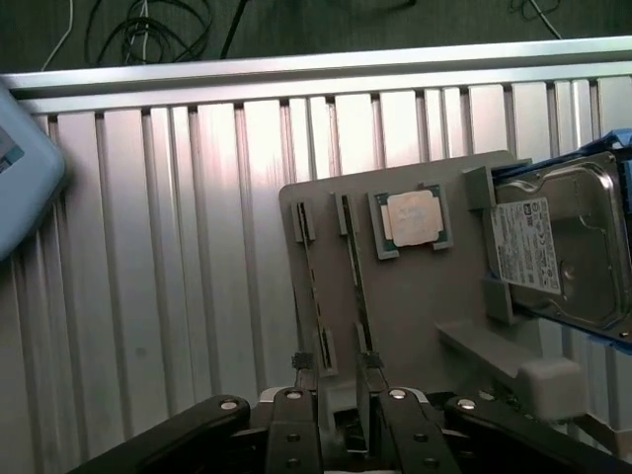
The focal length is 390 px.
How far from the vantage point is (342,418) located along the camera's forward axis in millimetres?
296

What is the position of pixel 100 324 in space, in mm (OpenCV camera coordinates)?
(-186, 71, 334)

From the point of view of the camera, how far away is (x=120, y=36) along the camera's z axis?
3.813 ft

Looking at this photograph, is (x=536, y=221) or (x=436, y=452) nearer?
(x=436, y=452)

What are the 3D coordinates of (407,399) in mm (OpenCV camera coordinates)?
(25, 42, 103)

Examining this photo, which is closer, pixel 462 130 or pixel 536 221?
pixel 536 221

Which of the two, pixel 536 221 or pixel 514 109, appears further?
pixel 514 109

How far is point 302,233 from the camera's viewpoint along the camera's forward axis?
0.31 metres

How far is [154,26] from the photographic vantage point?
1.16 m

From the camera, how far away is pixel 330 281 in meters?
0.33

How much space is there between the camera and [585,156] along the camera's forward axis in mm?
210

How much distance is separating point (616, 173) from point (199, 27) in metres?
1.25

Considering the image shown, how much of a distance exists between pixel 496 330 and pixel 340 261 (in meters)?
0.15

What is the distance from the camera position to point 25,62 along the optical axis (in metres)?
1.16

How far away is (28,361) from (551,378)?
15.54 inches

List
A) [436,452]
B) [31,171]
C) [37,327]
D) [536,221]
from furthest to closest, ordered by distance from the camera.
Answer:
[37,327]
[31,171]
[536,221]
[436,452]

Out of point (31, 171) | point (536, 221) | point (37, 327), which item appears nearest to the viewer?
point (536, 221)

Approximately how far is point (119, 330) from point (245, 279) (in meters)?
0.12

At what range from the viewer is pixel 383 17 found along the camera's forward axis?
1.15m

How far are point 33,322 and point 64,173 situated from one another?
0.13m

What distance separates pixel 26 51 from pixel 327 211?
1325 mm

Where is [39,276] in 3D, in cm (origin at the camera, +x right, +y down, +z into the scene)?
(-23.7, 3.0, 33.2)

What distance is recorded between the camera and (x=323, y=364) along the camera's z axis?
31.6 centimetres
